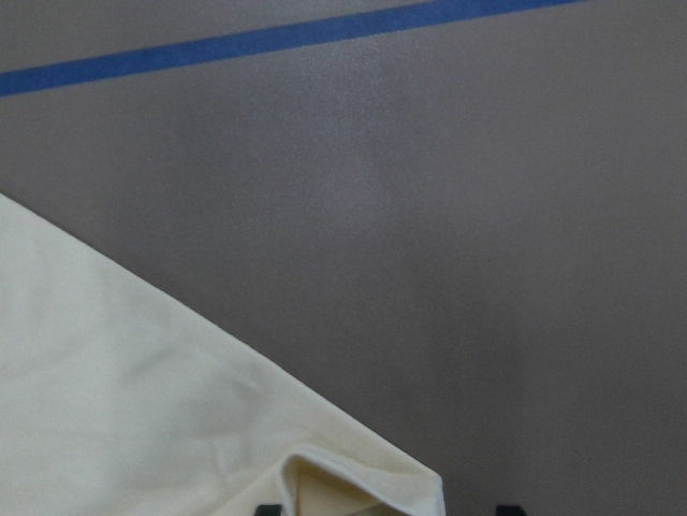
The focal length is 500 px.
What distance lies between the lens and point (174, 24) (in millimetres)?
200

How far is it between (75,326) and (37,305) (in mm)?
17

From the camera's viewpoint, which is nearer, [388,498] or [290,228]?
[388,498]

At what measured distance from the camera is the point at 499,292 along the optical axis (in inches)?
7.14

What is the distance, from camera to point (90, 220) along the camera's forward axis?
0.621 ft

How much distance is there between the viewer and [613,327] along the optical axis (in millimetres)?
179

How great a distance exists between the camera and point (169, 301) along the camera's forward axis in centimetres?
18.3

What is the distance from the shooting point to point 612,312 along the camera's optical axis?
0.179 metres

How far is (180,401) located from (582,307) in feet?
0.487

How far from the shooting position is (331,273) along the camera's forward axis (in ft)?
0.603

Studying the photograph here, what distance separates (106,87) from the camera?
197 mm

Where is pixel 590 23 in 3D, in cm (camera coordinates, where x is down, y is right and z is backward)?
(-9.2, 9.7, -19.6)

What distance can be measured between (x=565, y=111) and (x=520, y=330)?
0.282 ft

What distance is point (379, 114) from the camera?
0.192m

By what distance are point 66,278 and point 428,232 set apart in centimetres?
13.7

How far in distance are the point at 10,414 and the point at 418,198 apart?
0.168m

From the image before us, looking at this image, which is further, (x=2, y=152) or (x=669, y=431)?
(x=2, y=152)

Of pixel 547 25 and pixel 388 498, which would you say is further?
pixel 547 25

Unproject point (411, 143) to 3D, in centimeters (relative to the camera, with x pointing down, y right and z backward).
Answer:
(-4.3, 2.6, -19.0)

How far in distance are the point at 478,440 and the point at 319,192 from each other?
10.6 cm

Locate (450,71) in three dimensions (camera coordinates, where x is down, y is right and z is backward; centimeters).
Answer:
(-7.2, 4.1, -19.4)
